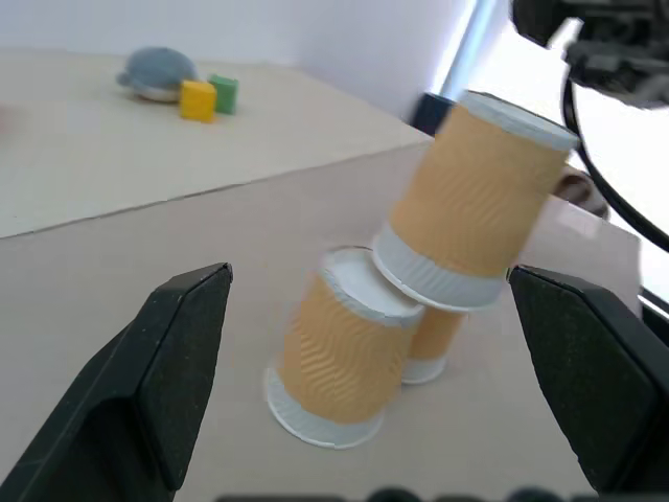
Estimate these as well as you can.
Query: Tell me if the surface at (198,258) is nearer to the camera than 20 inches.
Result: Yes.
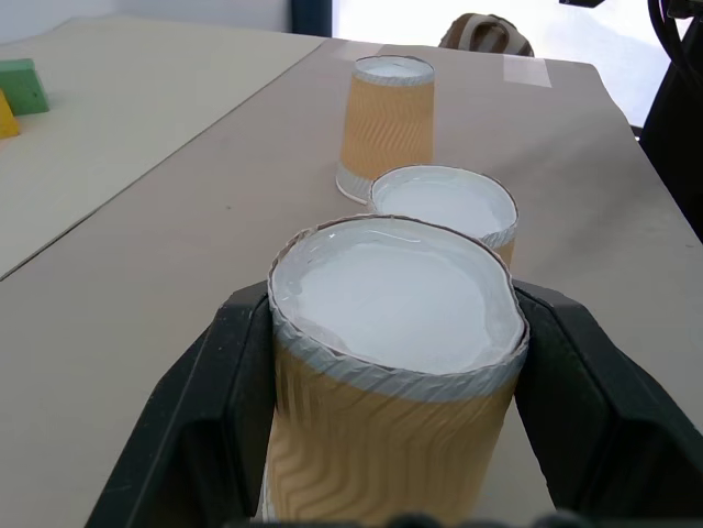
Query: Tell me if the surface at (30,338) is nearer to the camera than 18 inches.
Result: Yes.
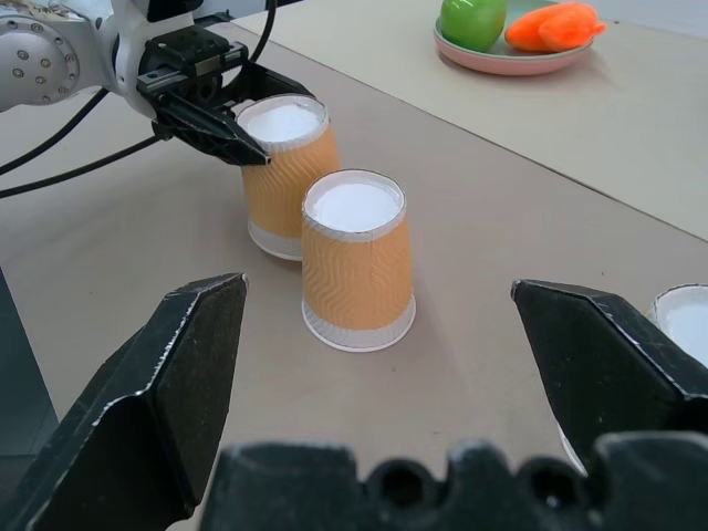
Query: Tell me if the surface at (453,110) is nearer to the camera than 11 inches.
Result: No.
